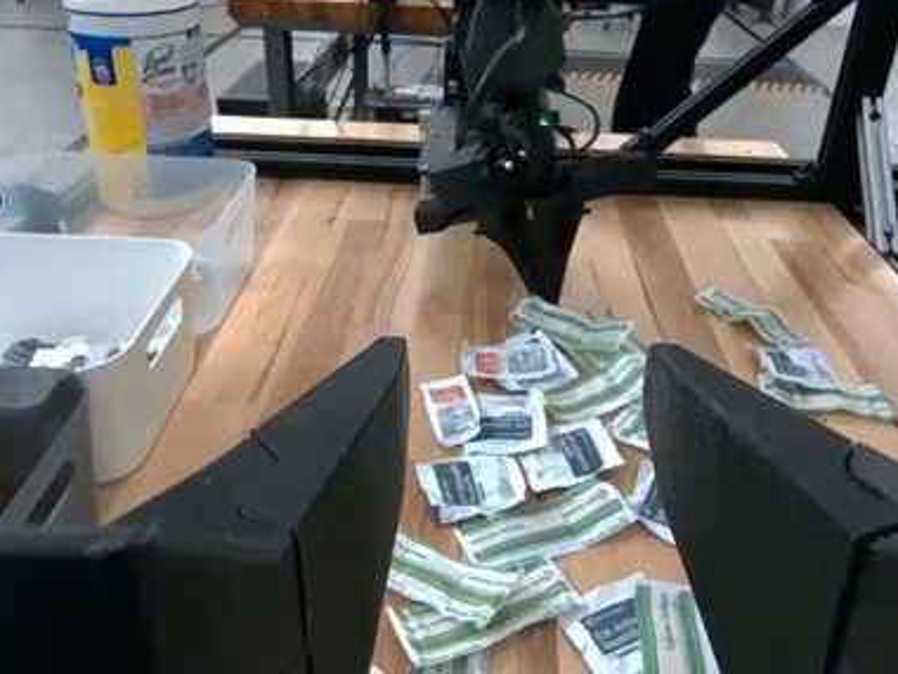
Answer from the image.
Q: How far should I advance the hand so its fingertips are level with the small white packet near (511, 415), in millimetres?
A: The forward offset of the small white packet near (511, 415) from the gripper's fingertips along the tool axis is 306 mm.
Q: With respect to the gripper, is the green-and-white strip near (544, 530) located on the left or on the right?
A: The side of the gripper that the green-and-white strip near (544, 530) is on is the right.
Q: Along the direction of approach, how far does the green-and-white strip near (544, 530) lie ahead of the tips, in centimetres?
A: Only counting the approach direction, the green-and-white strip near (544, 530) is forward of the fingertip plane by 22.0 cm.
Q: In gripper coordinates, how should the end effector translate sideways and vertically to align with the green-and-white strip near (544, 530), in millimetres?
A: In the gripper's frame, pointing the fingers straight at the green-and-white strip near (544, 530) calls for a shift of 26 mm right and 208 mm down.
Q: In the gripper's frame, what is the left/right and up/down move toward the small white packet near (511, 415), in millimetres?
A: Aligning the claw with the small white packet near (511, 415) in gripper coordinates takes 12 mm right and 193 mm down.
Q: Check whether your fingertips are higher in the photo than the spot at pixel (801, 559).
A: Yes.
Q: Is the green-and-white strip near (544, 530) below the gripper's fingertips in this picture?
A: Yes.
